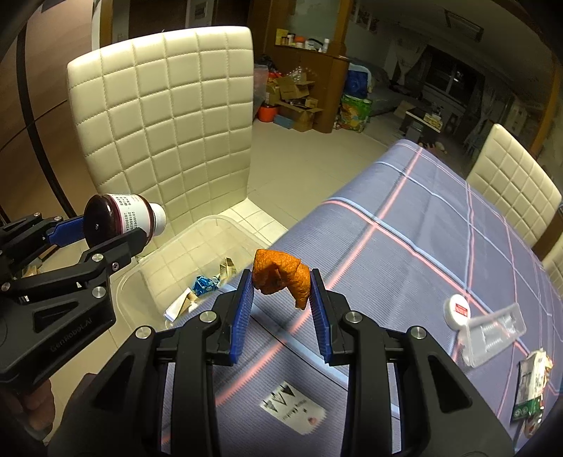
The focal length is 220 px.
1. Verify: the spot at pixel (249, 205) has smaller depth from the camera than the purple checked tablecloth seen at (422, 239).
No
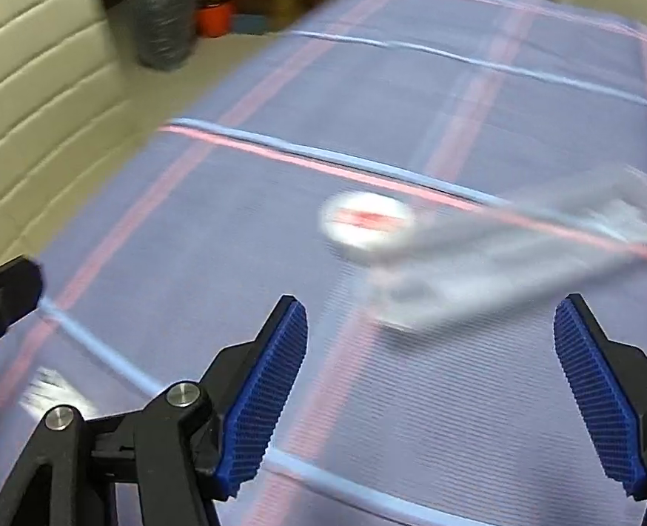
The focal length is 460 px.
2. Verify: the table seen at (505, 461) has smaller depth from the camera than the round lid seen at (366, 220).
Yes
